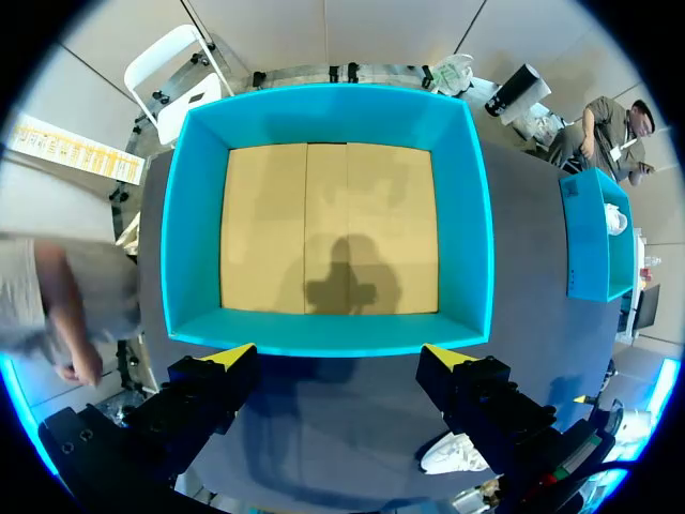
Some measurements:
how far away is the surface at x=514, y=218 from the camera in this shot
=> 34.7cm
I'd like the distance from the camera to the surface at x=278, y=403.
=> 34.3cm
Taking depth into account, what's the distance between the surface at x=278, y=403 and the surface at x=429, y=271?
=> 35.0cm
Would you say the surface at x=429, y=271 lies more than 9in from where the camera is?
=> yes
